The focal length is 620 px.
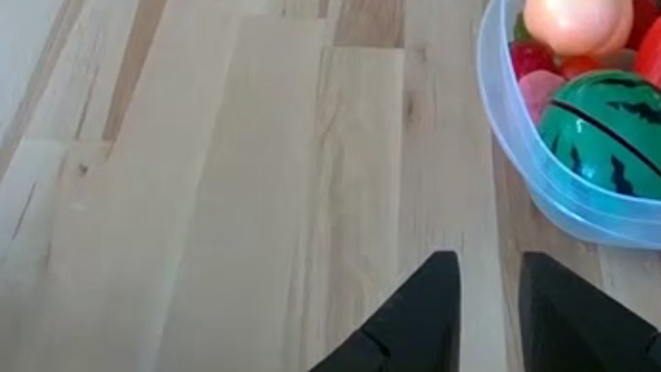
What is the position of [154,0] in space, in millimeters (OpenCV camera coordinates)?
(-96, -103, 366)

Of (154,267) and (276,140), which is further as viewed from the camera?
(276,140)

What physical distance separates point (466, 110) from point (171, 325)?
0.165 m

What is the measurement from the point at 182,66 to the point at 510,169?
17.6 centimetres

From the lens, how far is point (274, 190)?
289 mm

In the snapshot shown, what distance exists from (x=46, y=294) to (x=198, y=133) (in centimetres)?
9.3

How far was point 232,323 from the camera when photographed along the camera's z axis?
256 millimetres

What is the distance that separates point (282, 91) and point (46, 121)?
0.363ft

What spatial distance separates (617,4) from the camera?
0.271 m

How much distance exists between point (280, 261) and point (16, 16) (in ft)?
0.702

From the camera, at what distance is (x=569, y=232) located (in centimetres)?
26.0

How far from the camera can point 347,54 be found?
13.07 inches

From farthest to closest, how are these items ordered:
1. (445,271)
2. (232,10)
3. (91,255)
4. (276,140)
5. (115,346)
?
(232,10)
(276,140)
(91,255)
(115,346)
(445,271)

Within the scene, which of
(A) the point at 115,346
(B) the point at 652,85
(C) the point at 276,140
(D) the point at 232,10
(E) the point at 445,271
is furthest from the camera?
(D) the point at 232,10

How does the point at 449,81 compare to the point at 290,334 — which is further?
the point at 449,81

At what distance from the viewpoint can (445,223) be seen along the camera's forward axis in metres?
0.271

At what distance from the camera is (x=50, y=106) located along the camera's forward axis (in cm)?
32.7

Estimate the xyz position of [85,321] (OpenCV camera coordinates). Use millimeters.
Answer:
(-94, 53, 264)

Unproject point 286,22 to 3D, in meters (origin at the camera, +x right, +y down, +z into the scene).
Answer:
(-0.023, -0.090, 0.349)

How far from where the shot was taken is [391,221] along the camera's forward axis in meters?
0.274

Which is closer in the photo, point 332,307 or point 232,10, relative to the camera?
point 332,307

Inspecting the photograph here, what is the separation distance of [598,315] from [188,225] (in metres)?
0.228

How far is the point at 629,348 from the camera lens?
0.066 meters
